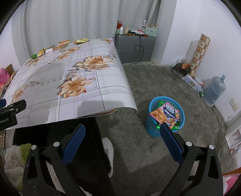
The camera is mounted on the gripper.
Determine the additional camera distance of the spot at (161, 47) over the spot at (174, 149). I need it in cm. Roughly is fine.
=> Something like 108 cm.
Please determine whether the pink snack bag at (165, 115) is closer to the camera than the spot at (106, 55). (yes/no)
=> No.
Distance, the pink snack bag at (165, 115) to the spot at (117, 94) in cm? Roughly is fine.
=> Roughly 39 cm in a straight line.
Length of the straight line joining the spot at (161, 47) and the spot at (69, 81) in cm? Roughly is fine.
=> I'd say 137 cm.
What distance is the spot at (197, 66) from the camera at in cm? Roughly is fine.
=> It's 102 cm away.
